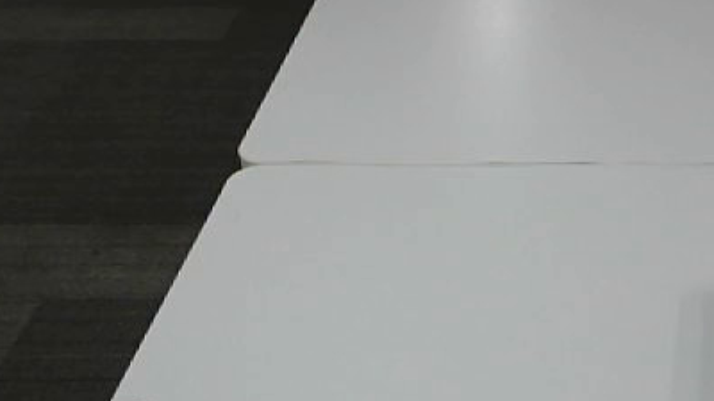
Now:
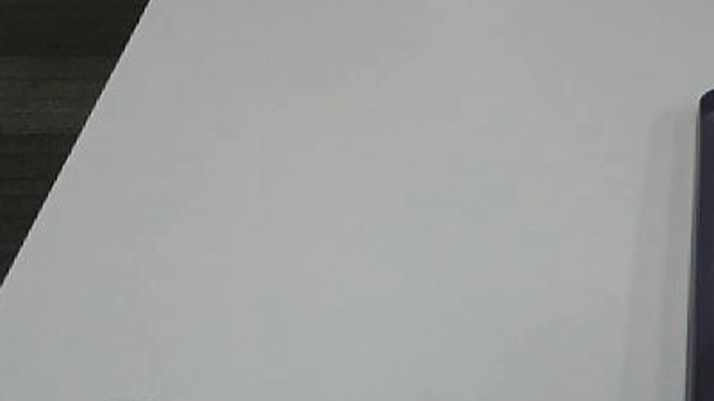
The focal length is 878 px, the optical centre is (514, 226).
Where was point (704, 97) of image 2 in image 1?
out of view
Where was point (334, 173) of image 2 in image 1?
[385, 352]
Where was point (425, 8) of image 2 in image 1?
[470, 195]
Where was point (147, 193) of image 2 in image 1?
[214, 372]
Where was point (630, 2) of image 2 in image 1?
[658, 189]
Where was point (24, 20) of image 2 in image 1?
[90, 191]
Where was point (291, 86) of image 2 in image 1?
[348, 269]
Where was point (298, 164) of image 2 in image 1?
[353, 344]
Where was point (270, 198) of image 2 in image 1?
[326, 376]
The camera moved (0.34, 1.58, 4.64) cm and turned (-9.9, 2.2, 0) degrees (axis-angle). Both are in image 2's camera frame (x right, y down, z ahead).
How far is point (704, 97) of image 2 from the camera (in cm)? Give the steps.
Match in image 1: out of view, so can't triangulate
Estimated depth ≈ 61.2 cm
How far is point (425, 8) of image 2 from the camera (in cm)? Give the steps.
Match in image 1: (470, 195)
Lens distortion: small
Without the rotation = (470, 195) rotated by (9.9, -2.2, 0) degrees = (435, 40)
Parallax in y = 40 - 8 = 32 px
Pixels from centre = 40 - 226 = -186 px
Depth = (focal length * move down - pixels from centre * move ahead) / parallax = (878 * 1.58 - (-186) * 4.64) / 32 = (1387.24 - (-863.04)) / 32 = 2250.28 / 32 = 70.3 cm
